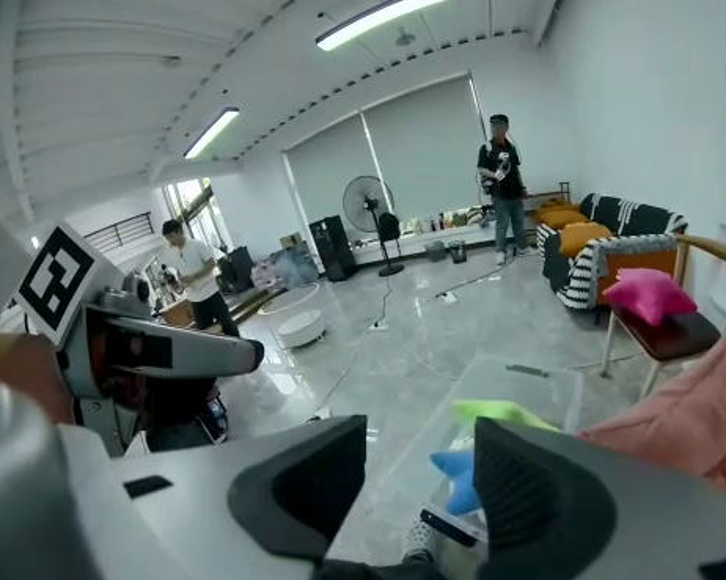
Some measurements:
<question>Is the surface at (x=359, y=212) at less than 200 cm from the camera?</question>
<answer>no</answer>
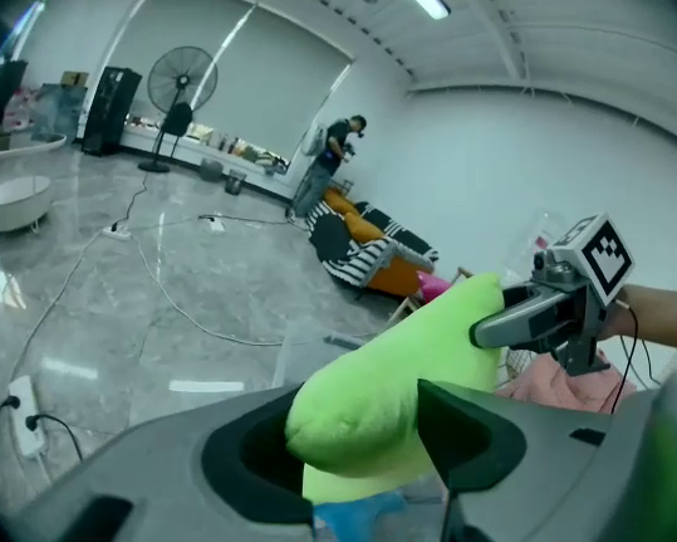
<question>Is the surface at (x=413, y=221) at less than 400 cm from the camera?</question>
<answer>yes</answer>
